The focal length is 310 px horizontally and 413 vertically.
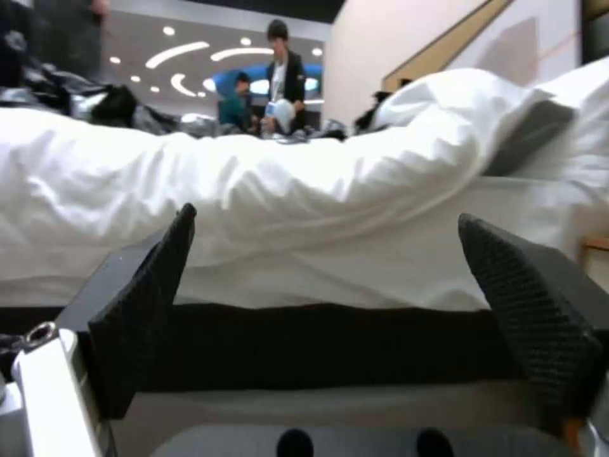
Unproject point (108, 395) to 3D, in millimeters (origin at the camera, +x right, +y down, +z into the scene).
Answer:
(-49, 31, 75)

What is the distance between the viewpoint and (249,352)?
0.577 metres

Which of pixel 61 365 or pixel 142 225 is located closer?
pixel 61 365

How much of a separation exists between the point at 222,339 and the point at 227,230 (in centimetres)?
16.5

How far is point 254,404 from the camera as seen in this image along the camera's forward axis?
571 mm

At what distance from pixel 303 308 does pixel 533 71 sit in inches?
34.52

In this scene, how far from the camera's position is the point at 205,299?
52.7 cm

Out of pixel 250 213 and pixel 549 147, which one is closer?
pixel 250 213

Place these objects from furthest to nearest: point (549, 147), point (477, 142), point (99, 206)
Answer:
point (549, 147), point (477, 142), point (99, 206)

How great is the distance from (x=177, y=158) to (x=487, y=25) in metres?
1.128

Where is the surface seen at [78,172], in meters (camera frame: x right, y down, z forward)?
(-0.352, -0.065, 0.470)

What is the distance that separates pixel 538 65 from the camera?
877 mm

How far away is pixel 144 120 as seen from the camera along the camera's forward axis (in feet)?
2.001

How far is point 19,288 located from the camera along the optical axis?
47.7 centimetres

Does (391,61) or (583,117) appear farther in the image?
(391,61)

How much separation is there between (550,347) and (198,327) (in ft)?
1.809

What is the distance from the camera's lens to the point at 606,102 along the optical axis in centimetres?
71.8

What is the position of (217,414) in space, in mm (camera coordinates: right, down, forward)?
(-163, 259, 564)

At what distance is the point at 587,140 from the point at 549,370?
2.925 feet

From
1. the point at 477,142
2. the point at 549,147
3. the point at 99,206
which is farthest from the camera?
the point at 549,147

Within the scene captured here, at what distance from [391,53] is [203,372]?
1894 millimetres

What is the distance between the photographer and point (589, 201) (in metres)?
0.654

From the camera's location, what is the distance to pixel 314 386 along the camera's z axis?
0.609 meters
